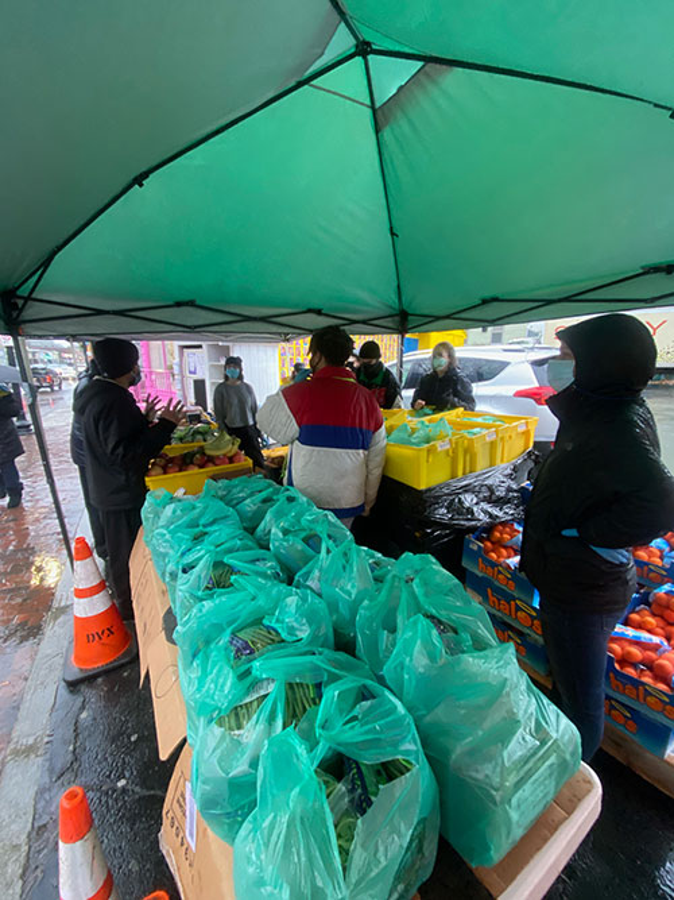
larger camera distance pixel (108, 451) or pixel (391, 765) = pixel (108, 451)
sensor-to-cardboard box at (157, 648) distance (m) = 1.59
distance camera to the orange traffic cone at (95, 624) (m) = 2.31
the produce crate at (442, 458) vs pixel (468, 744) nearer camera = pixel (468, 744)
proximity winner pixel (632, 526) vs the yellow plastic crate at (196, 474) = pixel (632, 526)
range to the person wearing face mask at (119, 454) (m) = 2.27
